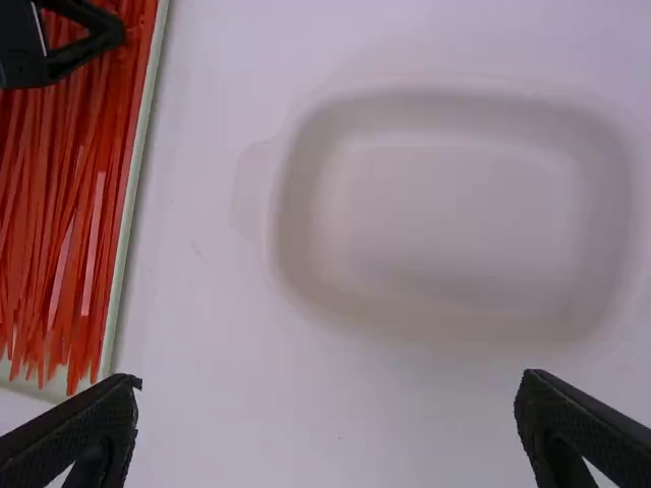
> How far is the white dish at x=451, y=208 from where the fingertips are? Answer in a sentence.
That's about 7.0 inches.
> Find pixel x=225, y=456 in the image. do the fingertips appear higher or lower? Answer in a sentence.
In the image, the fingertips appear higher than pixel x=225, y=456.
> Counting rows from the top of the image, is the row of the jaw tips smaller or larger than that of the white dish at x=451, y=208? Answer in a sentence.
The row number is larger for the jaw tips.
